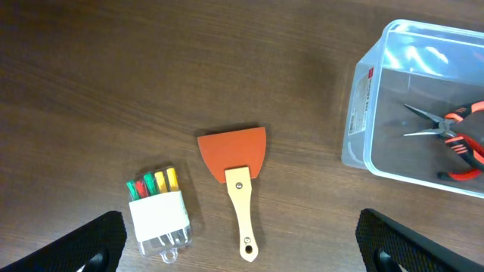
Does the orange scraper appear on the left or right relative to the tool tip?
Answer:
left
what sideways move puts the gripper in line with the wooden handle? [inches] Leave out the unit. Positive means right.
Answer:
-0.3
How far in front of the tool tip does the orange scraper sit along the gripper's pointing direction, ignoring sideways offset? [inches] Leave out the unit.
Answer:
9.3
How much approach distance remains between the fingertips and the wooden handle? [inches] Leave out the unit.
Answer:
8.5
